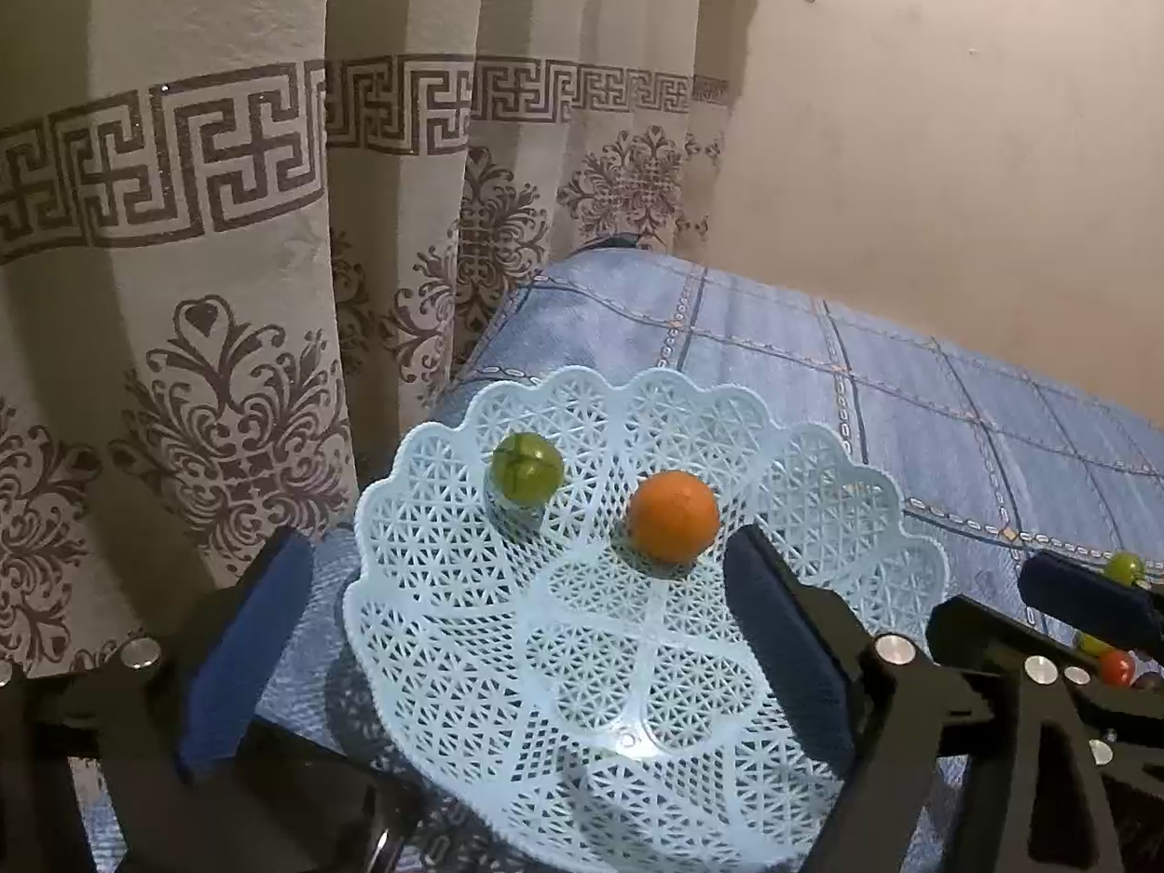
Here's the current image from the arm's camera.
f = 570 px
For a two-finger grasp, how wide is the green fruit seen at column 527, row 469? (Unit: centimetres)
For the green fruit seen at column 527, row 469, the width is 2.9 centimeters.
What is the distance between the camera and the pale blue lattice plastic basket? (Unit: centimetres)
The pale blue lattice plastic basket has a depth from the camera of 17.6 centimeters.
Distance between the green fruit seen at column 527, row 469 and the orange seen at column 671, row 511 please
(Unit: centimetres)
Straight-line distance, the green fruit seen at column 527, row 469 to the orange seen at column 671, row 511: 6.1 centimeters.
